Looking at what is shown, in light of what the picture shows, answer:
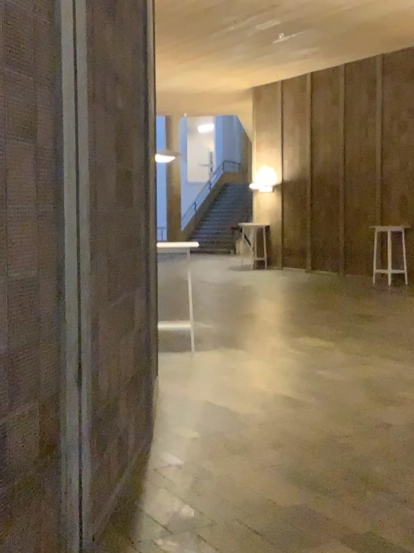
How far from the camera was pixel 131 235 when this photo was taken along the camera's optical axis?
471cm

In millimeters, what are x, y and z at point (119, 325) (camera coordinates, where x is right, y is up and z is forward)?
(-500, -281, 4637)

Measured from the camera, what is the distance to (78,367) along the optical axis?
353cm

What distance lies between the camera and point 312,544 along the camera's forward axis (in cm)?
372

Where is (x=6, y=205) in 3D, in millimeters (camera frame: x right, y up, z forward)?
(-711, 254, 2859)

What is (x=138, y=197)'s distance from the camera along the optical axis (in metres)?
4.77

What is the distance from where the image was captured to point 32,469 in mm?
3177

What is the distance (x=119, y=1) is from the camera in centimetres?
454

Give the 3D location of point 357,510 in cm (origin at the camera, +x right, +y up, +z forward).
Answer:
(75, -117, 408)

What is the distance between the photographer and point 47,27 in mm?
3190

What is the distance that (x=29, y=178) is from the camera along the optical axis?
3.06 m

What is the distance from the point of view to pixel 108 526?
3.94 m
